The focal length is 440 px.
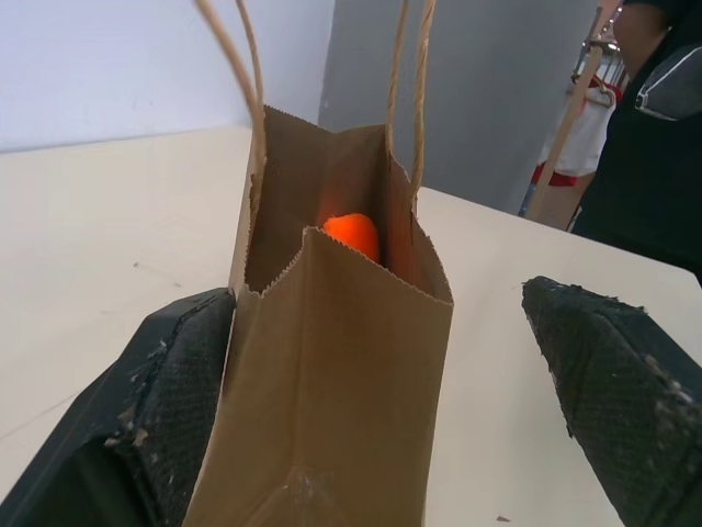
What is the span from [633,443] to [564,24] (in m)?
0.973

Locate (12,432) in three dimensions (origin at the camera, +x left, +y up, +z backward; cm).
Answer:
(17.1, -8.4, -21.4)

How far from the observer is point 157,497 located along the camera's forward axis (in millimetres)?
61

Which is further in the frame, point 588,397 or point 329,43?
point 329,43

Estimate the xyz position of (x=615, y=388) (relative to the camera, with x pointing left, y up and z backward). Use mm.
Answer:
(-43, -20, -69)

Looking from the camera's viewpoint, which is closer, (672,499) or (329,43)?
(672,499)

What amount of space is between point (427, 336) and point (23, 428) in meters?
0.225

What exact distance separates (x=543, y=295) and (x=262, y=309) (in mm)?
60

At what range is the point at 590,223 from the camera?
851 mm

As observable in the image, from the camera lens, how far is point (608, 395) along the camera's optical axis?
0.071 metres

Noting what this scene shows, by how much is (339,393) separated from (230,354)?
3.7 cm

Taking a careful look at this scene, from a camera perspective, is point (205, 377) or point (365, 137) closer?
point (205, 377)

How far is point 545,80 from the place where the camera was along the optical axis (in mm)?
874

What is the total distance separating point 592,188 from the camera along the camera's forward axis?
2.769 ft

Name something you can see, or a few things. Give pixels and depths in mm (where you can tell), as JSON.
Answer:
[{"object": "orange plush toy", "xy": [351, 234]}, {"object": "bag", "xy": [339, 383], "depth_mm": 115}]

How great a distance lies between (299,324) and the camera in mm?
103

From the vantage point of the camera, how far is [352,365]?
113 millimetres

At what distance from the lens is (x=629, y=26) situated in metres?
0.760
